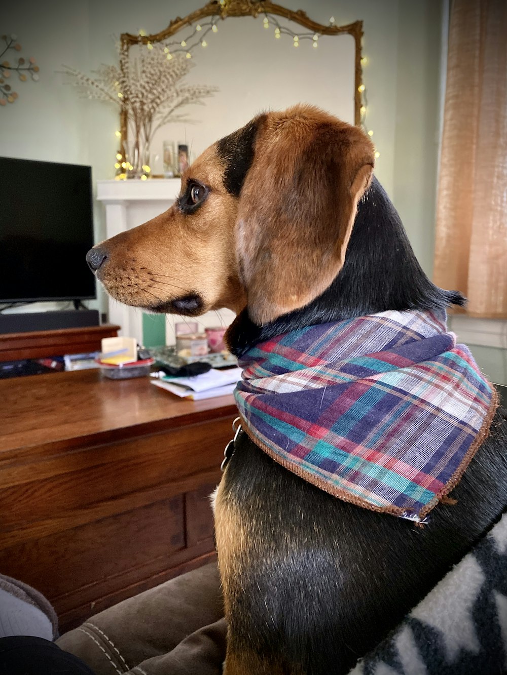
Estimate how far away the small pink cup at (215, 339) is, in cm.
225.8
